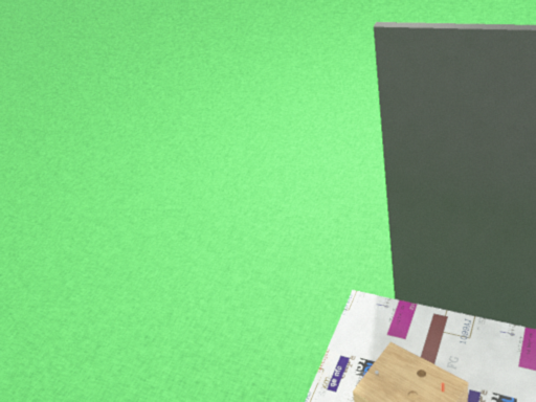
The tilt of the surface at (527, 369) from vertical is 90 degrees.
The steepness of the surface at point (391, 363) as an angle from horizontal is 0 degrees.
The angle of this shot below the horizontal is 40 degrees.
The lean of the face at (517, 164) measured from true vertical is 0 degrees.
